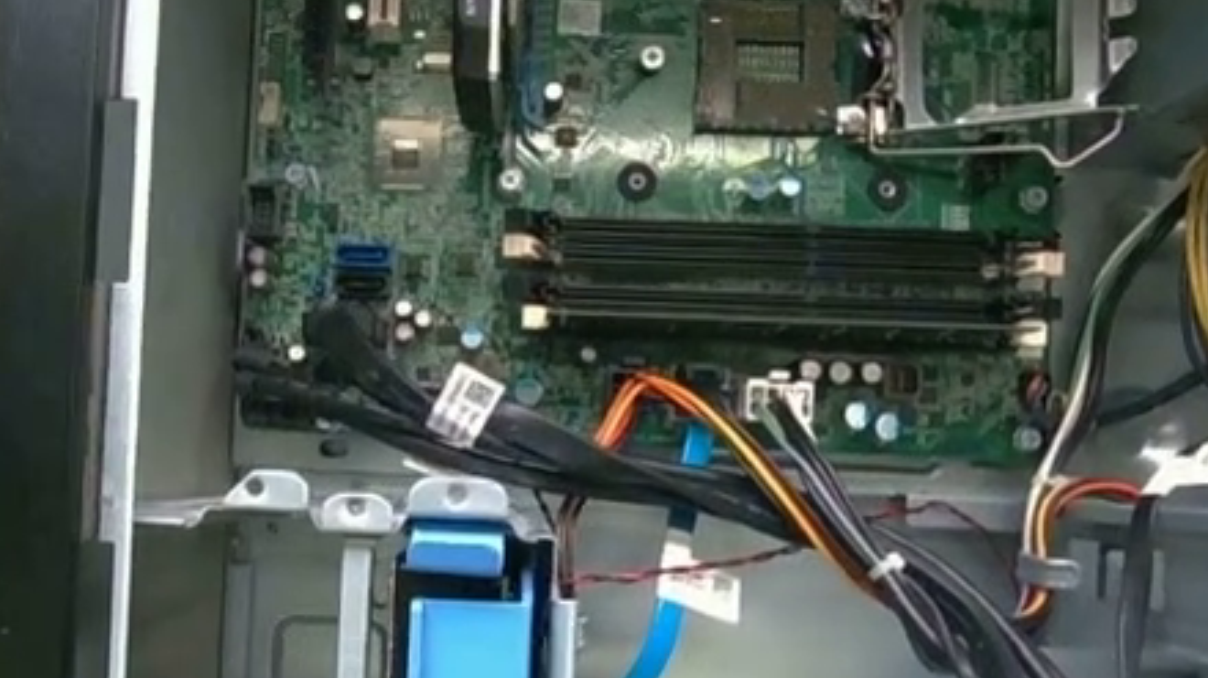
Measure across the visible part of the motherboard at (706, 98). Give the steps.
True span: about 21.9 cm
Edge pixels: (255, 81), (993, 110)
Apparent span = sqrt((993 - 255)^2 + (110 - 81)^2) = 739 px
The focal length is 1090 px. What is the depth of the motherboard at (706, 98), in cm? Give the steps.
Depth = focal length * true span / apparent span = 1090 * 21.9 / 739 = 32.3 cm
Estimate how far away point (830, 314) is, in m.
0.314
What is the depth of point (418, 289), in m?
0.334
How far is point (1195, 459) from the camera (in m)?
0.254
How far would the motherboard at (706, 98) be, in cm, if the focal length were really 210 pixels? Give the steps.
Depth = focal length * true span / apparent span = 210 * 21.9 / 739 = 6.2 cm
